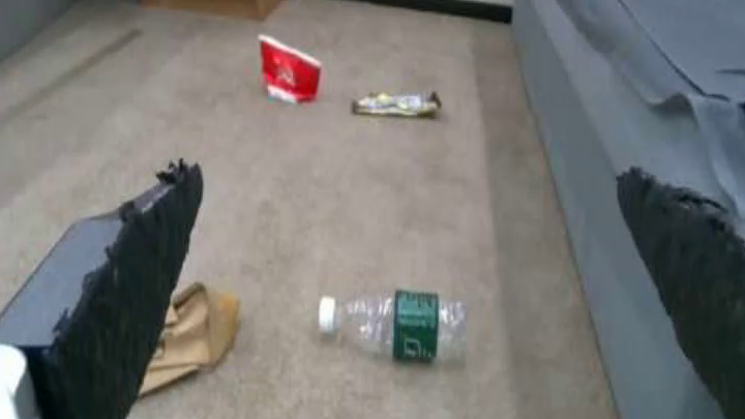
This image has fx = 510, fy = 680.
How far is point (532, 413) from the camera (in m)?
0.567
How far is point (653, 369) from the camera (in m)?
0.491
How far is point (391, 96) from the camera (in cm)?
116.0
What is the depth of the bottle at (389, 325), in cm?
60.5
